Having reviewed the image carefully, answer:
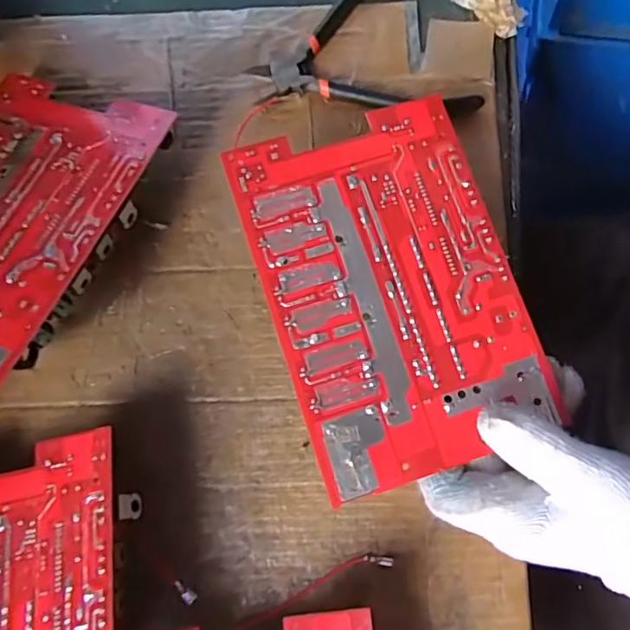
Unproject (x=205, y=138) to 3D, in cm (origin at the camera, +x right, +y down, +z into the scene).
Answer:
(-6.5, -11.3, 37.0)

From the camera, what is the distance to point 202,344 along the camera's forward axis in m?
0.34

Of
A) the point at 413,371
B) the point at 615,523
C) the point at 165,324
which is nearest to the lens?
the point at 615,523

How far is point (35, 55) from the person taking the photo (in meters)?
0.40

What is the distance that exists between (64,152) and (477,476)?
0.971 feet

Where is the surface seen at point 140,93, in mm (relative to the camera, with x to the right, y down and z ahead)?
(-109, -144, 385)

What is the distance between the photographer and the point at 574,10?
514 mm

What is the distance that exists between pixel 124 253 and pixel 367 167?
16.4 centimetres

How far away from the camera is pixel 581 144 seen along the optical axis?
660 millimetres

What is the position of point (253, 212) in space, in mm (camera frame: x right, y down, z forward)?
(-28, -54, 297)

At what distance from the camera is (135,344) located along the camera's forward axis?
343 mm

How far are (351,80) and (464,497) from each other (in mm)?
274

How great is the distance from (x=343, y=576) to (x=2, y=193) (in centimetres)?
29.0

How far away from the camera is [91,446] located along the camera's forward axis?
28.9cm

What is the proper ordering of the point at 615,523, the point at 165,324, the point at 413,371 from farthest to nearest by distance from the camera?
the point at 165,324, the point at 413,371, the point at 615,523

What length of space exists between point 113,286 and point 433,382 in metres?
0.21

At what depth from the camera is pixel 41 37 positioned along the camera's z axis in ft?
1.33

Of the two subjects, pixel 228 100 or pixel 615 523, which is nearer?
pixel 615 523

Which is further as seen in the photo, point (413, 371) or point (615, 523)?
point (413, 371)

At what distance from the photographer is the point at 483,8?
349mm

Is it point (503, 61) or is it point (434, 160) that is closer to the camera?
point (434, 160)

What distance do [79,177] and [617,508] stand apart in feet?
1.09

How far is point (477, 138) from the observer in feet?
1.12
